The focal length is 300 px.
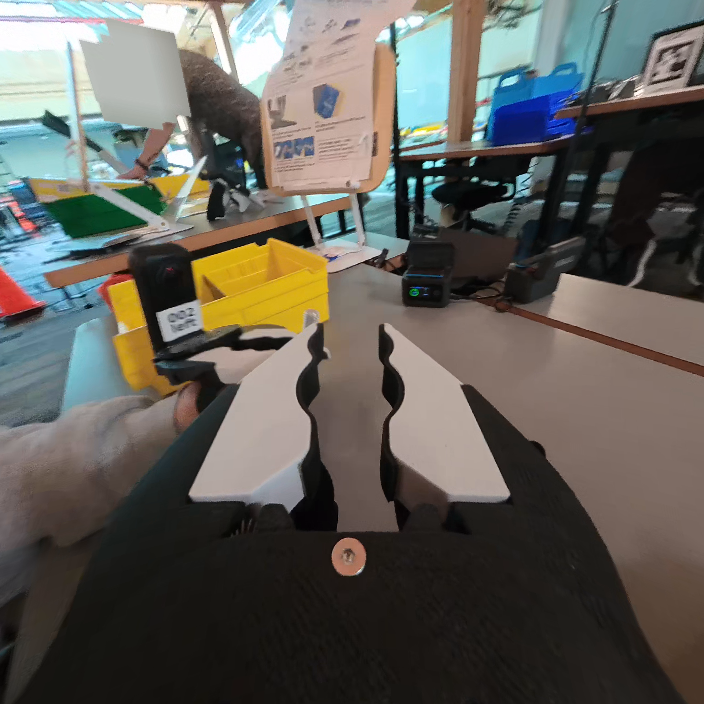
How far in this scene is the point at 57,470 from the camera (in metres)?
0.239

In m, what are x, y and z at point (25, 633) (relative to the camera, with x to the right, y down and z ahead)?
(-0.222, 0.191, 0.201)

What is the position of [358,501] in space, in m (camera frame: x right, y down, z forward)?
(0.005, 0.124, 0.245)

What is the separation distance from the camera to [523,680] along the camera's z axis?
0.038 metres

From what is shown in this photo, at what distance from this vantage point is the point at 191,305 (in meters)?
0.273

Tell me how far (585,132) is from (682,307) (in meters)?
1.365

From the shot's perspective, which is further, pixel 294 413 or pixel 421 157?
pixel 421 157

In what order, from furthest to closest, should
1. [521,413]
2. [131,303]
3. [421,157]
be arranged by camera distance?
[421,157] > [131,303] > [521,413]

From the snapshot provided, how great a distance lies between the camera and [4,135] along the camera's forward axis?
4.379 meters

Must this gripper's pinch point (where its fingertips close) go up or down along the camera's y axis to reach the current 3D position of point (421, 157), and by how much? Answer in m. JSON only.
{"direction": "up", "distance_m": 1.218}

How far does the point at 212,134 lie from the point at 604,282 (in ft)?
8.579

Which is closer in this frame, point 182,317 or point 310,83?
point 182,317

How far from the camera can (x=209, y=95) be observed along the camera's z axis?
1821mm

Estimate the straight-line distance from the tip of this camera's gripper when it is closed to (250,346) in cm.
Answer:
12.1

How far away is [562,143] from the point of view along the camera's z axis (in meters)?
1.383

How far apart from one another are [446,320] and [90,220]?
108.1cm

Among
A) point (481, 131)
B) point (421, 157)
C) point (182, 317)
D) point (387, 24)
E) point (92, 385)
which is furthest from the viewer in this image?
point (481, 131)

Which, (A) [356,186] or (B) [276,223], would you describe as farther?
(B) [276,223]

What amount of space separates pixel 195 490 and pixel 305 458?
0.081 ft

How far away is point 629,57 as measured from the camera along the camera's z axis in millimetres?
2414

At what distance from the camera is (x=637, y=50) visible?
237.2cm

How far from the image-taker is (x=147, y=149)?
157.6 cm

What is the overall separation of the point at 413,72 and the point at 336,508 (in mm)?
5386

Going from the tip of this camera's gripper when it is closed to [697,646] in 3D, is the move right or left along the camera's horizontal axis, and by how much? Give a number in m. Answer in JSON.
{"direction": "right", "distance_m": 0.184}

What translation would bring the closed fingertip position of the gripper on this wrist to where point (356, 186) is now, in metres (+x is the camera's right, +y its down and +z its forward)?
(0.009, -0.328, 0.454)

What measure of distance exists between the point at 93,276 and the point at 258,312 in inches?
18.01

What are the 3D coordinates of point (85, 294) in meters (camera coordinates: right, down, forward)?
(-2.563, -0.552, 2.842)
